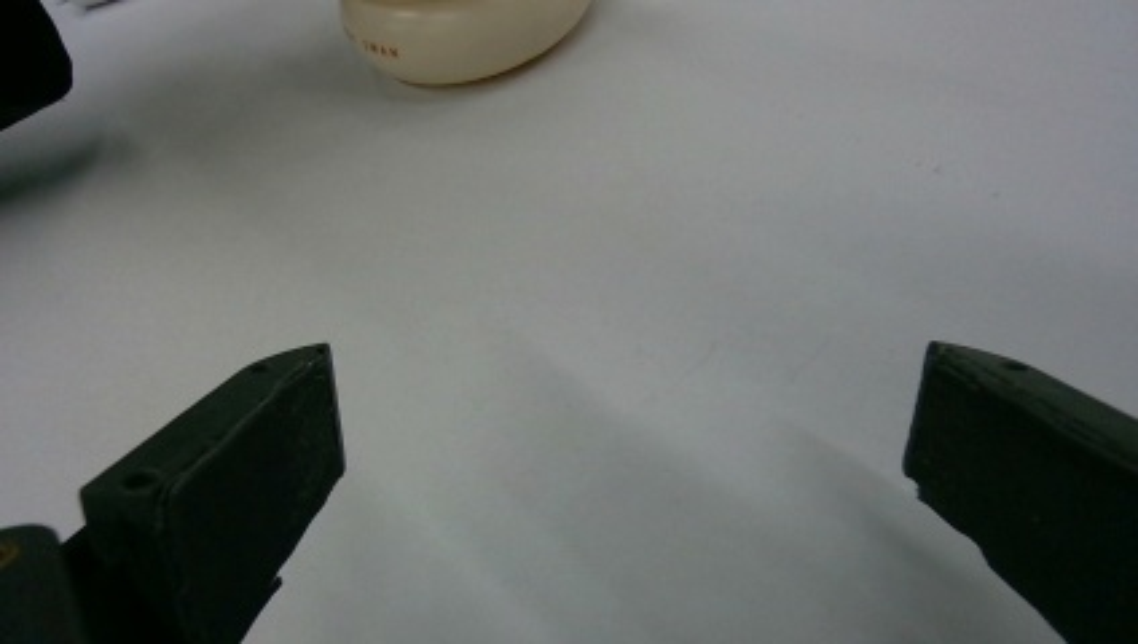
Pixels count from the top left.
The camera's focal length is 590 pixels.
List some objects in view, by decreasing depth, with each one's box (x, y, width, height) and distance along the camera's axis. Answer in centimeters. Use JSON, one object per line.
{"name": "black object", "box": [904, 343, 234, 301], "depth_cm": 7.1}
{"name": "black object", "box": [0, 346, 344, 298], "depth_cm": 6.7}

